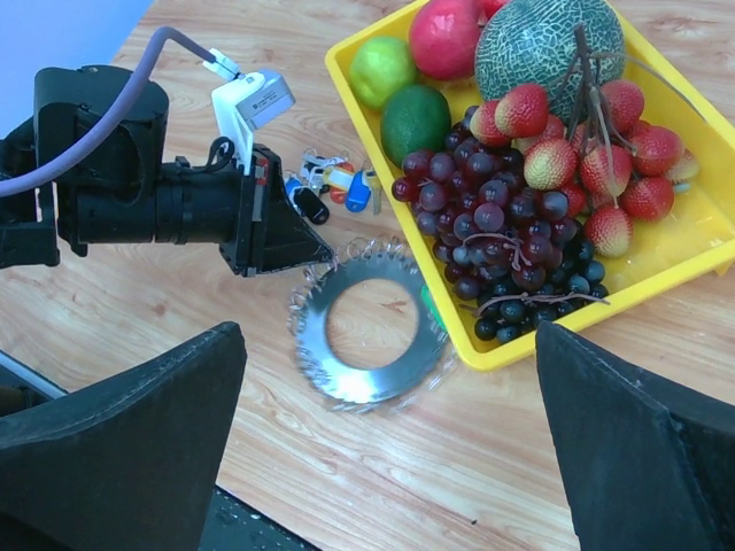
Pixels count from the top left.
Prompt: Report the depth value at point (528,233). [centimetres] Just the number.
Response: 34.2

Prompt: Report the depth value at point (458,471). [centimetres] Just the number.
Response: 37.2

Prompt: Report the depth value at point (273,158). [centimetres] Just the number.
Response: 37.7

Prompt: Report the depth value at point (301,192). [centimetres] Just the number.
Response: 51.6

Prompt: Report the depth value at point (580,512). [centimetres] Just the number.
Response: 11.0

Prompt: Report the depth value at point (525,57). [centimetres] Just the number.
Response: 36.2

